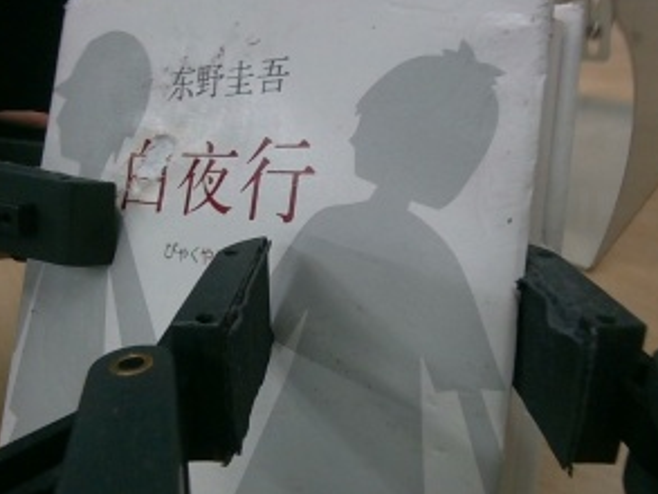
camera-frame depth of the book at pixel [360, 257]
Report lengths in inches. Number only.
3.7
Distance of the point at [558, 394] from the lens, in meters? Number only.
0.073
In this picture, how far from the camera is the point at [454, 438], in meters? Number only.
0.084
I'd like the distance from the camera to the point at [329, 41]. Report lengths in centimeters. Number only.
10.4
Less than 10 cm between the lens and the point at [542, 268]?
yep
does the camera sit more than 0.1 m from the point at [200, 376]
nope
